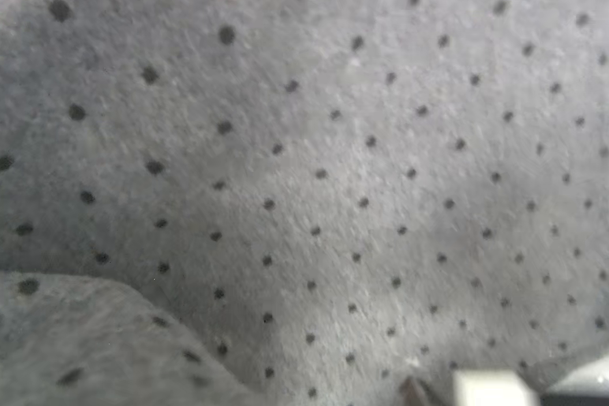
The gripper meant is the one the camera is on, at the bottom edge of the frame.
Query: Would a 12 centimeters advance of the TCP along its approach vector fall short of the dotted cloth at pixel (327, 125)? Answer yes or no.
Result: No.
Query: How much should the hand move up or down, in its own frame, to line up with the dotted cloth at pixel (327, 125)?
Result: 3.9 centimeters up.
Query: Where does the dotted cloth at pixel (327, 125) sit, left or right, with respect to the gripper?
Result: Right.
